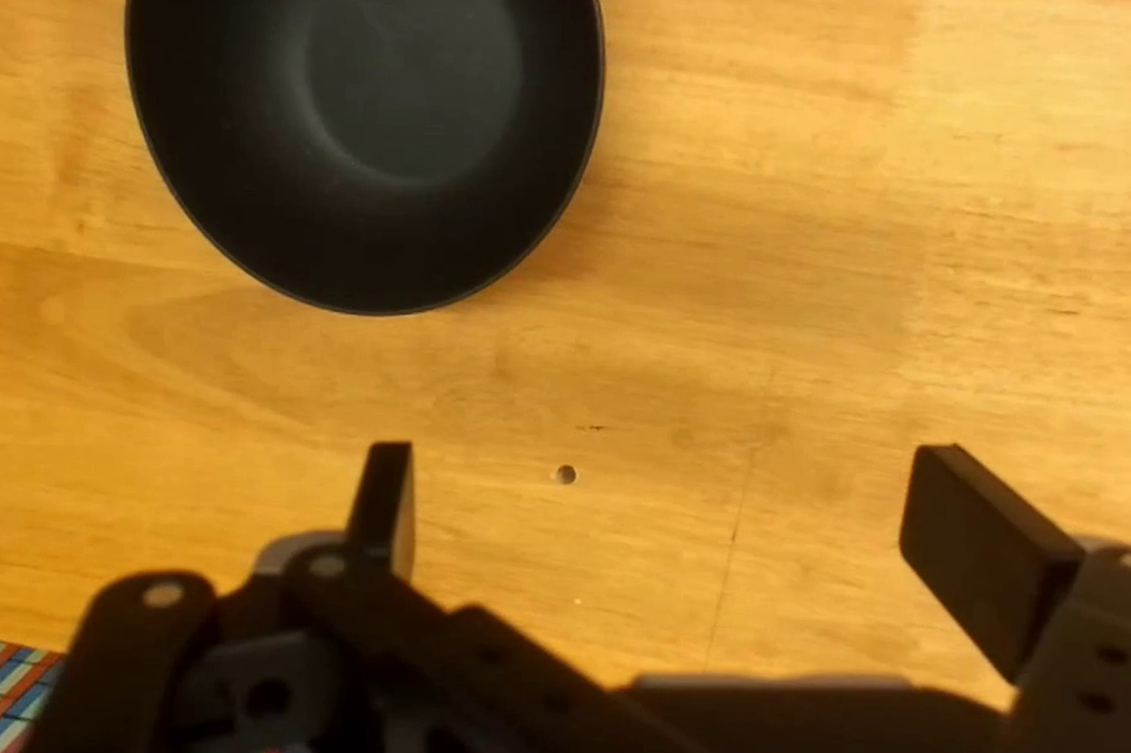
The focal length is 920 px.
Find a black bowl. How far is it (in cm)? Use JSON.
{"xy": [369, 58], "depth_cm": 38.2}
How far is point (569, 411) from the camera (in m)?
0.418
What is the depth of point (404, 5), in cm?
37.5
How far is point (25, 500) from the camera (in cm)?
47.6
